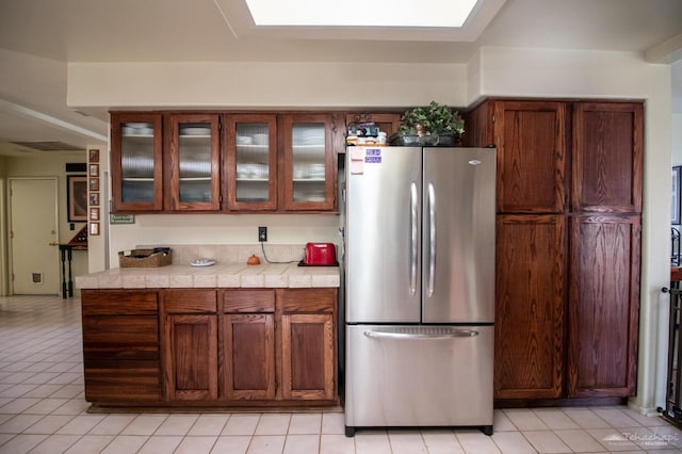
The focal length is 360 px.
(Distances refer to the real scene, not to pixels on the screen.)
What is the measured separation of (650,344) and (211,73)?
356 centimetres

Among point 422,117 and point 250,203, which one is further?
point 250,203

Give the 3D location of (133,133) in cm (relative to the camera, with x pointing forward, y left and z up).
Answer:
(267, 155, 70)

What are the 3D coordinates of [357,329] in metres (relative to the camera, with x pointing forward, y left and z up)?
(2.12, -0.10, -0.61)

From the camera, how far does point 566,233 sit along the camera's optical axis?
239 centimetres

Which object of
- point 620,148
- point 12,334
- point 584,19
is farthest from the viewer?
point 12,334

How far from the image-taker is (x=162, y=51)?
2.40 meters

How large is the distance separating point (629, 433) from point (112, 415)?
324 centimetres

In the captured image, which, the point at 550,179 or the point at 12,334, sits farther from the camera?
the point at 12,334

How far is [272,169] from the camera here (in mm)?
2646

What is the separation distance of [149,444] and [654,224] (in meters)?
3.45

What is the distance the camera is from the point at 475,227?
212 cm

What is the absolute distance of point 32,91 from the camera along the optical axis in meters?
3.15

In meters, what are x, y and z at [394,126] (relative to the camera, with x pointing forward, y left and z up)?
(2.65, -0.40, 0.75)

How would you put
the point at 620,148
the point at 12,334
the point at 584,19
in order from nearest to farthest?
the point at 584,19, the point at 620,148, the point at 12,334

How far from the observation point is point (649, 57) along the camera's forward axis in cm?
238

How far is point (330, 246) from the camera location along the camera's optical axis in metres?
2.73

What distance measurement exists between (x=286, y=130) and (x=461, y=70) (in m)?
1.35

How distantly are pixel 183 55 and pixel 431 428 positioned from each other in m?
2.94

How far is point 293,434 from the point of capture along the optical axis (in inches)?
84.0

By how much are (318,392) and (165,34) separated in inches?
95.9

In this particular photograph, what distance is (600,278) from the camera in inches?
95.0

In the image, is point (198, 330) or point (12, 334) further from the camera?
point (12, 334)
